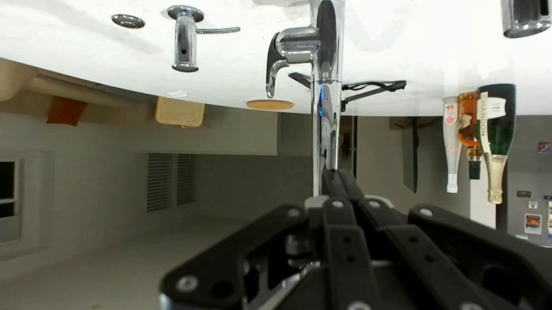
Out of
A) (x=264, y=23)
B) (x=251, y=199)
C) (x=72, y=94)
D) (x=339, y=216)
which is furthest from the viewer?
(x=251, y=199)

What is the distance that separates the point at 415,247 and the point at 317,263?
0.148 ft

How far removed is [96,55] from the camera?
676 mm

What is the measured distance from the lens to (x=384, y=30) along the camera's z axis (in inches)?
20.40

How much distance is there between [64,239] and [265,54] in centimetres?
549.3

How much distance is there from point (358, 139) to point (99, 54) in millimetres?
5173

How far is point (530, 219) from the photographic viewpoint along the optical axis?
9.250 ft

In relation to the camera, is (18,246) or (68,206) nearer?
(18,246)

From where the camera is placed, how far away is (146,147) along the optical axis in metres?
6.358

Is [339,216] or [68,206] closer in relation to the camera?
[339,216]

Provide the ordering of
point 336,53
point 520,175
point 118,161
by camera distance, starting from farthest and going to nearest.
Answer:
point 118,161, point 520,175, point 336,53

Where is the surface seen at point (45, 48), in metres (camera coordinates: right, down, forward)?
(-0.461, -0.214, 0.629)

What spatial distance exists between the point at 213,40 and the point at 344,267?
56.0cm

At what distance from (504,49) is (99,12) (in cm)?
71.2

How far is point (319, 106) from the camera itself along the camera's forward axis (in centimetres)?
37.6

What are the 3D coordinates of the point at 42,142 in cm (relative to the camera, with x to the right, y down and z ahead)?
(-335.4, -18.9, 451.1)

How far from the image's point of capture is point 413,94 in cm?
105.5

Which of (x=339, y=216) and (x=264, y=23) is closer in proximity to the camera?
(x=339, y=216)

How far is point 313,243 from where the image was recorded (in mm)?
124

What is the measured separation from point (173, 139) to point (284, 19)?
6001 millimetres

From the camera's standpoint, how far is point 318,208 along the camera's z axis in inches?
5.11

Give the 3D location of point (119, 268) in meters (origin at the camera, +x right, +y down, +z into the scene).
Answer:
(-2.311, 1.643, 4.605)

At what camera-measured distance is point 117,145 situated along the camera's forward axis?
18.637 ft
